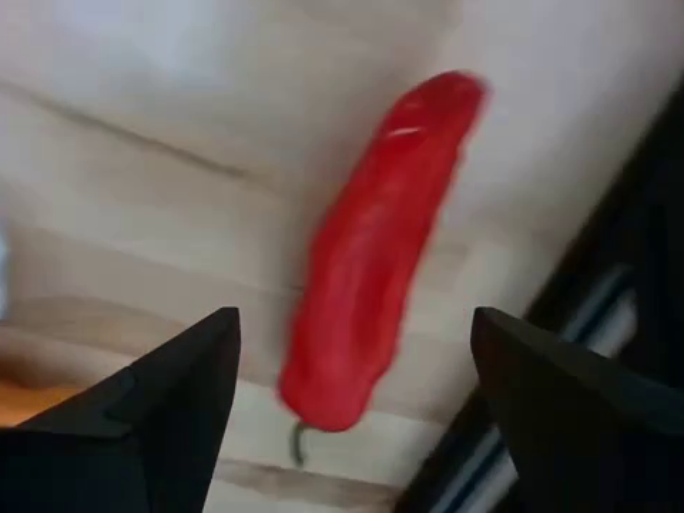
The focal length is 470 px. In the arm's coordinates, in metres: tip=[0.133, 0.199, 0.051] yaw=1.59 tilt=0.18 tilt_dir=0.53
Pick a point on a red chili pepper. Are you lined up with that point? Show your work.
Red chili pepper: at (378, 257)
Going straight down, the gripper lands at: (348, 257)
Error right in the picture ≈ 0.009 m
Error up in the picture ≈ 0.001 m
Picture right, in the arm's axes = (cos(yaw), sin(yaw)) = (cos(1.59), sin(1.59)) = (-0.019, 1.000)
Picture up, in the arm's axes = (-sin(yaw), cos(yaw)) = (-1.000, -0.019)
Move = error right × picture right + error up × picture up = 0.009 × (-0.019, 1.000) + 0.001 × (-1.000, -0.019) = (-0.001, 0.009) m
New position = tip + move = (0.133, 0.199) + (-0.001, 0.009) = (0.132, 0.208) m
Length of the move = √((-0.001)² + 0.009²) = 0.009 m
Lined up (within 0.02 m)? 0.009 < 0.02, so yes
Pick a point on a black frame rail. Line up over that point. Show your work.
Black frame rail: at (669, 285)
Going straight down, the gripper lands at: (348, 257)
Error right in the picture ≈ 0.100 m
Error up in the picture ≈ -0.009 m
Picture right, in the arm's axes = (cos(yaw), sin(yaw)) = (cos(1.59), sin(1.59)) = (-0.019, 1.000)
Picture up, in the arm's axes = (-sin(yaw), cos(yaw)) = (-1.000, -0.019)
Move = error right × picture right + error up × picture up = 0.100 × (-0.019, 1.000) + (-0.009) × (-1.000, -0.019) = (0.007, 0.100) m
New position = tip + move = (0.133, 0.199) + (0.007, 0.100) = (0.140, 0.299) m
Length of the move = √(0.007² + 0.100²) = 0.100 m
Already lined up (within 0.02 m)? 0.100 ≥ 0.02, so no
